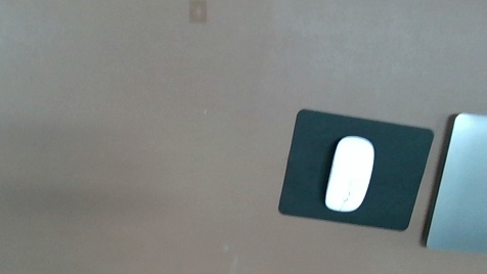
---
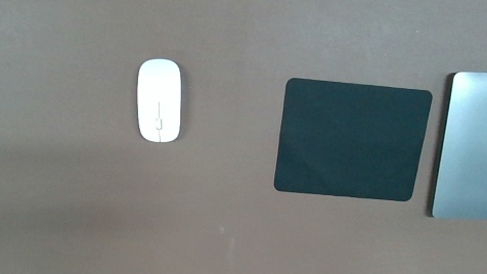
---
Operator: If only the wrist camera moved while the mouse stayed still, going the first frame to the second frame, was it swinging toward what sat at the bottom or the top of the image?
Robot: the bottom
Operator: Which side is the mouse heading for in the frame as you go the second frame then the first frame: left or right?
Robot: right
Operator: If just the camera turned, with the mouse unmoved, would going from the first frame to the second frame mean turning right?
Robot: yes
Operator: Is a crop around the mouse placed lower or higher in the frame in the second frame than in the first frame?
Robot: higher
